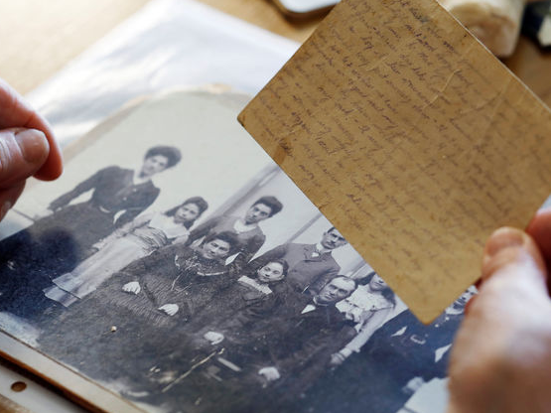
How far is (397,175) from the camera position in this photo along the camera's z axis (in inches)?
18.2

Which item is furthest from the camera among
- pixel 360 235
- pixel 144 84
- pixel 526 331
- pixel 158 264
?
pixel 144 84

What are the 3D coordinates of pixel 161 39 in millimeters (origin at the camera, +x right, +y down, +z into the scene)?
(-116, -170, 798)

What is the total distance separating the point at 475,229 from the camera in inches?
17.4

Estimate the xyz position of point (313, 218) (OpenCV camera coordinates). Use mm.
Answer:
(29, 10, 609)

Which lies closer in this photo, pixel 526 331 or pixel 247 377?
pixel 526 331

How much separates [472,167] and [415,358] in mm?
138

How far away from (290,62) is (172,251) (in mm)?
182

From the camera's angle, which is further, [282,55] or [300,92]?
[282,55]

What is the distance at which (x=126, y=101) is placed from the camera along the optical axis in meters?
0.73

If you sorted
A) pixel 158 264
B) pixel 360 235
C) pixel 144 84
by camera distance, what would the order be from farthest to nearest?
1. pixel 144 84
2. pixel 158 264
3. pixel 360 235

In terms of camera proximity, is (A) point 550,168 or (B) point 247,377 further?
(B) point 247,377

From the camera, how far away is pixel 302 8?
82 cm

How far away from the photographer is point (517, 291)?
0.41 metres

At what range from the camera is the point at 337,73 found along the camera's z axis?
480mm

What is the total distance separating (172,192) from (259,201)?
7 centimetres

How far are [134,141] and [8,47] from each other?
0.22m

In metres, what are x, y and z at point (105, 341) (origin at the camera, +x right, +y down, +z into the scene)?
(-0.11, 0.09, 0.53)

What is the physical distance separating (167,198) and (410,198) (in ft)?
0.79

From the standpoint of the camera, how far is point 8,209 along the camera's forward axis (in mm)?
632

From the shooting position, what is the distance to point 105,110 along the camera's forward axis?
0.73 m

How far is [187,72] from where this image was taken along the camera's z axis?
754 mm

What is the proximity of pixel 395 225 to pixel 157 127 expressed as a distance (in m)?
0.31
